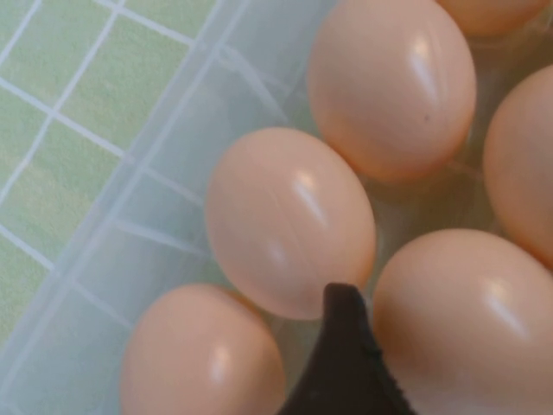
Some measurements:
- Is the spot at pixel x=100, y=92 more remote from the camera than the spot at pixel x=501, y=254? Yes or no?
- yes
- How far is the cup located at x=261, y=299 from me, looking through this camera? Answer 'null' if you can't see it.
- null
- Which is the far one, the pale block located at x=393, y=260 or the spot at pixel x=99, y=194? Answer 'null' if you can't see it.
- null
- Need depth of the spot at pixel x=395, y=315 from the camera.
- roughly 11.1 cm
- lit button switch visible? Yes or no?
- no
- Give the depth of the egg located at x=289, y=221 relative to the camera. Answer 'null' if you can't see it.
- roughly 11.6 cm
